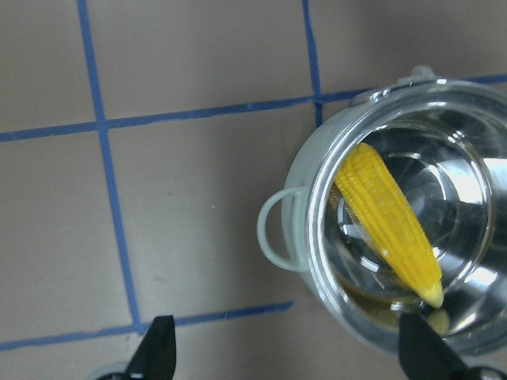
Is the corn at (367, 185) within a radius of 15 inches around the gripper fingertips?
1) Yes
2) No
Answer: 1
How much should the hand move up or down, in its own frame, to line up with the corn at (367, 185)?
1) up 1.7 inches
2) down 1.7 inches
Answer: 1
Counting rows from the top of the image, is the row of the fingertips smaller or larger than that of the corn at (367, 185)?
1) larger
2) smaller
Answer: 1
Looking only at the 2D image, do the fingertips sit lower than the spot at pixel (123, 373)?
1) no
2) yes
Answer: 1
